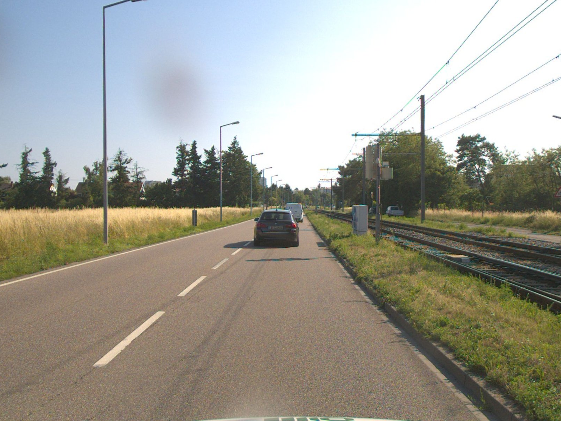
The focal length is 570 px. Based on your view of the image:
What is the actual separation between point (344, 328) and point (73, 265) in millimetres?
9903

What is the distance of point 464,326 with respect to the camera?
6.43 m

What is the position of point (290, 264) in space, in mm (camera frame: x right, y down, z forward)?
(295, 1458, 16198)

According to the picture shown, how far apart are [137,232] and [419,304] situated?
68.8ft

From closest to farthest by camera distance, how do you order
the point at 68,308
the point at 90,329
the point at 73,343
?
the point at 73,343, the point at 90,329, the point at 68,308

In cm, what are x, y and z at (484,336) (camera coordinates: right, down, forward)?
(215, 127, 599)

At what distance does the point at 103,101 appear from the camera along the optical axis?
2022 cm

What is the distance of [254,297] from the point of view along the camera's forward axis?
10024 mm

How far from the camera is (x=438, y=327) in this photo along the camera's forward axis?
6709mm

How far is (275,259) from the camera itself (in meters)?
17.8

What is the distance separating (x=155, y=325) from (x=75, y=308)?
6.02 ft

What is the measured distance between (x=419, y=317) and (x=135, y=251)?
14422 mm

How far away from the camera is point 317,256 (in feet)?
62.2

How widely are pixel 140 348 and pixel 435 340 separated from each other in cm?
332

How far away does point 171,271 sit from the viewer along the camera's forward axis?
550 inches

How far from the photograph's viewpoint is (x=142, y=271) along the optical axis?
13739 mm

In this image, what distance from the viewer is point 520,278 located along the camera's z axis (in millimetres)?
13466

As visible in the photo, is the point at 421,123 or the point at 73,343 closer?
the point at 73,343

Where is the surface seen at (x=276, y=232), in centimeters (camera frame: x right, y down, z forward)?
(-18, 80, 2188)

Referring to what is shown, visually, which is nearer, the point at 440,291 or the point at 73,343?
the point at 73,343

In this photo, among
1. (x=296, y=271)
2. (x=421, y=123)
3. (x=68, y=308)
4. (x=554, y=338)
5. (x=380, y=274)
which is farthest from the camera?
(x=421, y=123)

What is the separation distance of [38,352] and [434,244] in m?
20.4

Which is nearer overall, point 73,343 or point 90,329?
point 73,343
